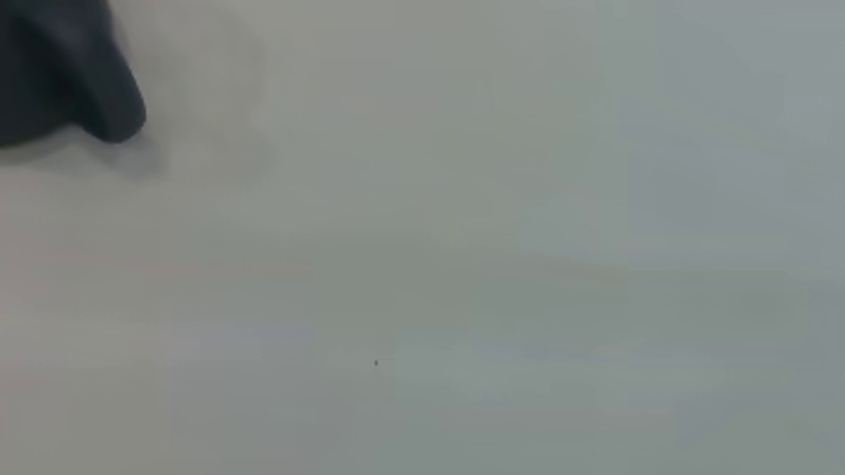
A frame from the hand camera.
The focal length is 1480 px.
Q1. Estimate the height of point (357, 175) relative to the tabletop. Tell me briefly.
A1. It's 0 mm up.

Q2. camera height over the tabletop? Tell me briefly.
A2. It's 469 mm up.

